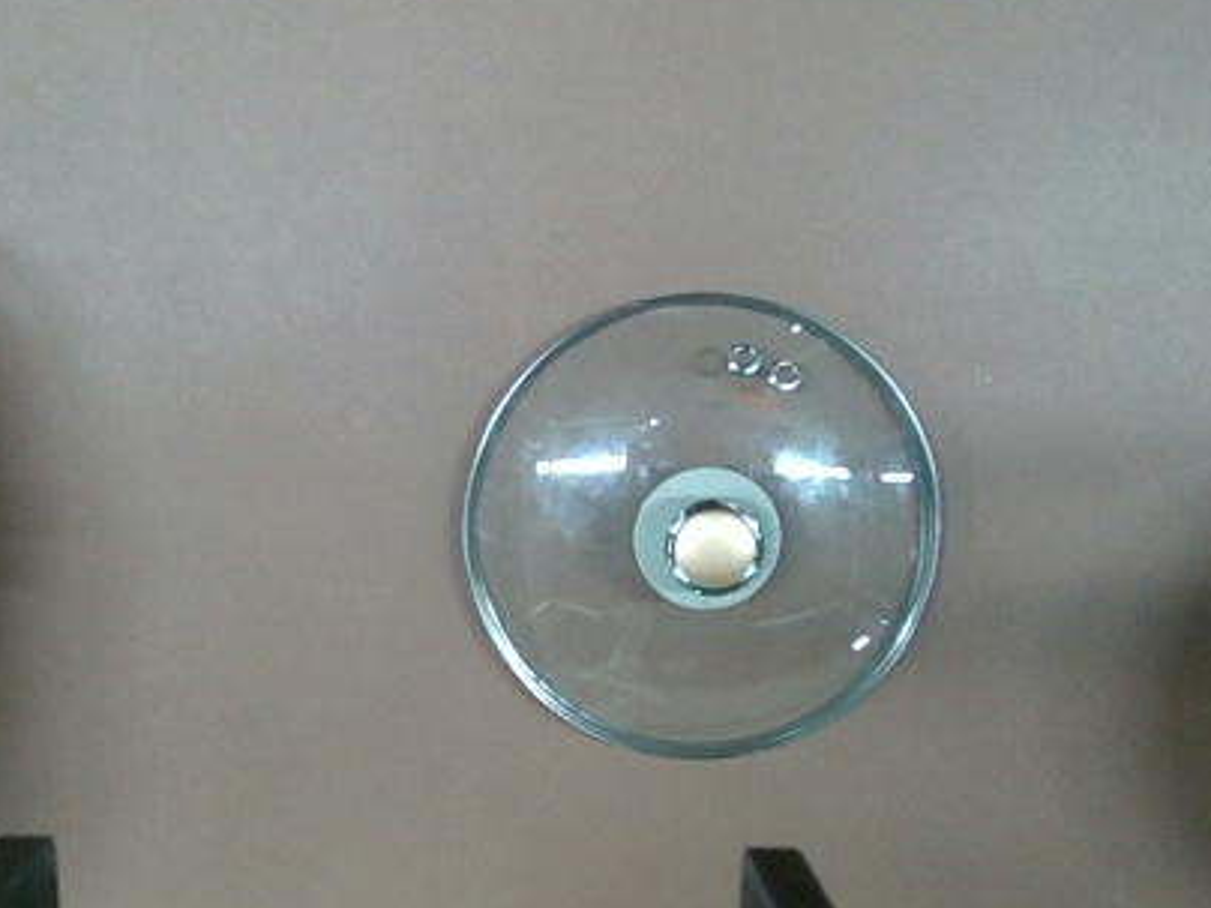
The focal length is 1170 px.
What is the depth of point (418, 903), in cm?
63.0
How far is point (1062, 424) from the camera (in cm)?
57.7
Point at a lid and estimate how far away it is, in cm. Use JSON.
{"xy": [708, 519], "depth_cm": 53.9}
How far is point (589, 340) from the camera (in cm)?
58.6
